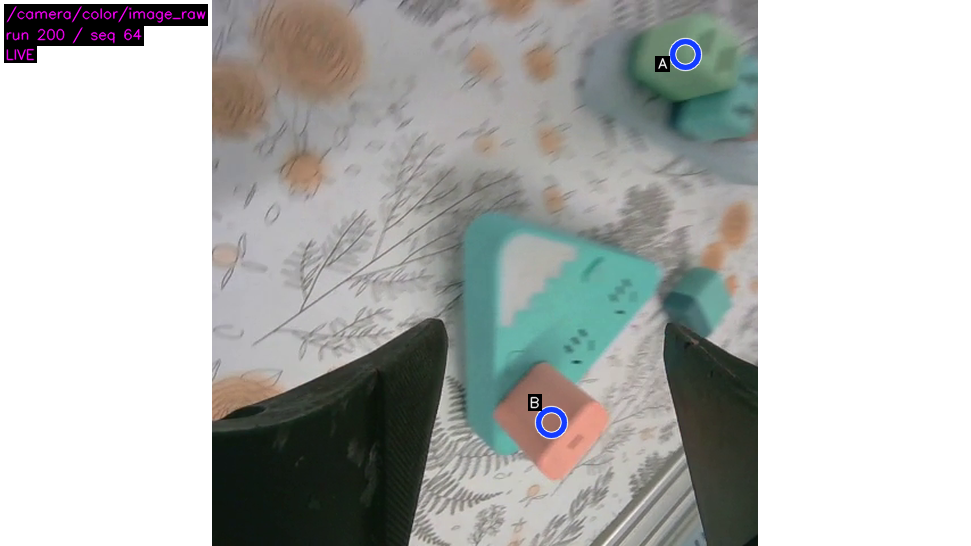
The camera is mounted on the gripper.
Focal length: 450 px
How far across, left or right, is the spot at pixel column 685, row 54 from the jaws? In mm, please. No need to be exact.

64 mm to the right

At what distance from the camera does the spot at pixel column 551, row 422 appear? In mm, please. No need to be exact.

215 mm

